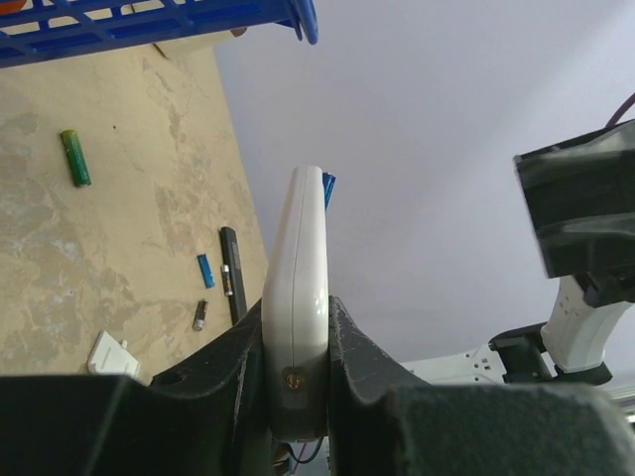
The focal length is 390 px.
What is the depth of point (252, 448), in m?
0.089
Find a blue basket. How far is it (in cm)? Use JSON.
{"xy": [36, 34], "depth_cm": 19.5}
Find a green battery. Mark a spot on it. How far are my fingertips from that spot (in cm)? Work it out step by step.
Where the fingertips would meet: at (302, 305), depth ≈ 14.8 cm
Green battery: at (69, 136), depth ≈ 29.1 cm
Ahead = object depth - fingertip depth = 29.1 - 14.8 = 14.3 cm
Right of the fingertips ≈ -18.5 cm
Down from the fingertips ≈ -10.4 cm
Total distance = sqrt(ahead^2 + right^2 + down^2) = sqrt(14.3^2 + (-18.5)^2 + (-10.4)^2) = 25.6 cm
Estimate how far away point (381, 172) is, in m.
0.798
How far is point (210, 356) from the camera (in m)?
0.087
